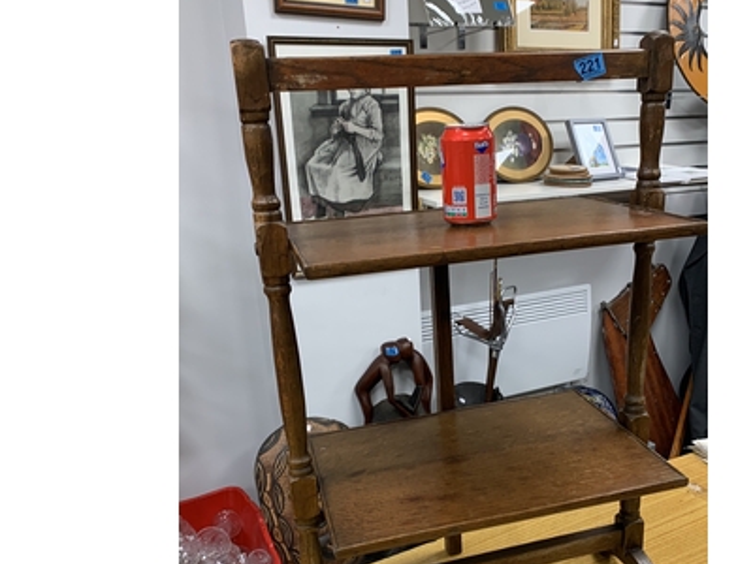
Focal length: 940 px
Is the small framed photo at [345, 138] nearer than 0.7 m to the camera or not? No
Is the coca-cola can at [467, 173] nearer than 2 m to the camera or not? Yes
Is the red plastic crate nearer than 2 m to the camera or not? Yes
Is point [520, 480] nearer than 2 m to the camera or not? Yes
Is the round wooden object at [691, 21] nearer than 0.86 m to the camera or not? No
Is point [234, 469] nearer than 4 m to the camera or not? Yes
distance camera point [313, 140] 1.51 m
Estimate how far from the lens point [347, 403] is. 1.70 m
